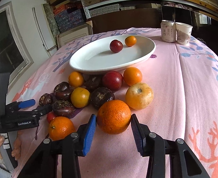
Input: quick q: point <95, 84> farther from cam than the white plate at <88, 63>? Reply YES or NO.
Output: NO
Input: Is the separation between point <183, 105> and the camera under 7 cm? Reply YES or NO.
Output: NO
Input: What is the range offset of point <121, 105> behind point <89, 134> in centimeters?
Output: 3.2 cm
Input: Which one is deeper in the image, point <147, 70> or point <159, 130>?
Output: Point <147, 70>
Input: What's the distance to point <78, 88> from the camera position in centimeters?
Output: 16.8 cm
